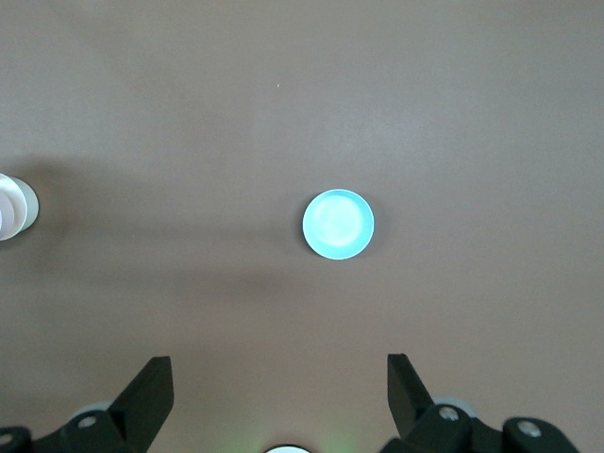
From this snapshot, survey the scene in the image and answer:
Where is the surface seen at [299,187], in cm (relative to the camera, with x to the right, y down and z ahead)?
(-0.9, -7.3, 65.5)

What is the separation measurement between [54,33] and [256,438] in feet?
2.753

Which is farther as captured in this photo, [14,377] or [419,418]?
[14,377]

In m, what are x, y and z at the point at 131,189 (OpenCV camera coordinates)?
(-0.315, -0.071, 0.663)

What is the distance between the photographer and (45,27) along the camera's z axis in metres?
0.624

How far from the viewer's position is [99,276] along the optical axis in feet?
2.262

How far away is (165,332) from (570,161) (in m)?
0.804

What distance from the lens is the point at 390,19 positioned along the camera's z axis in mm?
607

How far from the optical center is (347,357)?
2.300 feet

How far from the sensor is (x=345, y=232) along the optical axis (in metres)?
0.657

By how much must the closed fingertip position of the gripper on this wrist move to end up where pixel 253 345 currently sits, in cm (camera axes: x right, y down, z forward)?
(-8.7, 16.7, 53.8)

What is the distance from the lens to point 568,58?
24.00 inches

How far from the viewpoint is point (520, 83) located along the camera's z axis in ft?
2.025

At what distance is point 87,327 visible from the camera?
2.314 ft

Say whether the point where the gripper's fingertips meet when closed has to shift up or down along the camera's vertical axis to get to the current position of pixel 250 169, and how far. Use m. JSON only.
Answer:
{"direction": "up", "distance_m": 0.164}

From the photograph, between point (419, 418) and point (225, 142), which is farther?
point (225, 142)

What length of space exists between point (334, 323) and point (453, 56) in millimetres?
516

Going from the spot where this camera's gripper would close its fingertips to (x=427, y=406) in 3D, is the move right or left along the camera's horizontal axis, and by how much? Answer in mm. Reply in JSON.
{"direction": "right", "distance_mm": 49}

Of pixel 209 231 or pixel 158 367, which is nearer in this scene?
pixel 158 367

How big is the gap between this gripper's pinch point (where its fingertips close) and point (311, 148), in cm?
52.0

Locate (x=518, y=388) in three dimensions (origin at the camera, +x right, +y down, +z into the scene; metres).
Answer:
(0.416, 0.311, 0.702)

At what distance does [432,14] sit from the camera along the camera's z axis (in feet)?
1.984

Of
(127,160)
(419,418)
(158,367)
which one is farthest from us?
(127,160)

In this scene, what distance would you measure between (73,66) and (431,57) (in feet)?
2.037

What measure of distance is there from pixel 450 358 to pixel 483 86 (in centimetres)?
49.8

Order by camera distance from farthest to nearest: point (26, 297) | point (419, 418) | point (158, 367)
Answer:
1. point (26, 297)
2. point (158, 367)
3. point (419, 418)

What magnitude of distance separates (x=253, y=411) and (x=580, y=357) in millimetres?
640
